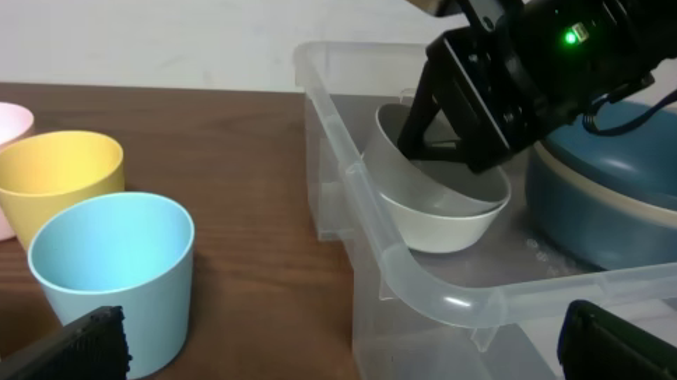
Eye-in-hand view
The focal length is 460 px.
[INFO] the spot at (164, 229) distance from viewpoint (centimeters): 26.1
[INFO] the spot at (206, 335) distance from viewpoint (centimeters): 28.7
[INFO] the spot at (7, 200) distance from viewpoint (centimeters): 25.4
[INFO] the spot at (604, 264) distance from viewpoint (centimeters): 35.8
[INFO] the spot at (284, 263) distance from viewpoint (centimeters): 34.5
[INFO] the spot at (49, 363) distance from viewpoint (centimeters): 6.8
